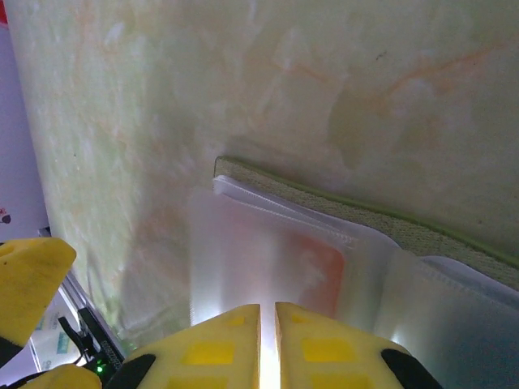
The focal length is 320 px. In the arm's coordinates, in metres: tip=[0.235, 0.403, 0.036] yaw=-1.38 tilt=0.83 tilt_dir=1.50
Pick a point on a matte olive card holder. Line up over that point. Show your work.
Matte olive card holder: pixel (324, 204)
Where the gripper would land: (311, 291)
Offset right in the image ≈ 0.004 m
Offset up in the image ≈ 0.032 m
Image right, in the arm's axes = (cos(yaw), sin(yaw)) = (cos(-1.38), sin(-1.38)) = (0.190, -0.982)
Image up, in the arm's axes = (-sin(yaw), cos(yaw)) = (0.982, 0.190)
Move = offset right × image right + offset up × image up = 0.004 × (0.190, -0.982) + 0.032 × (0.982, 0.190) = (0.032, 0.002) m
Goal = tip + move = (0.235, 0.403) + (0.032, 0.002) = (0.267, 0.405) m
Length of the move = √(0.032² + 0.002²) = 0.032 m
Already lined up (within 0.02 m)? 0.032 ≥ 0.02, so no
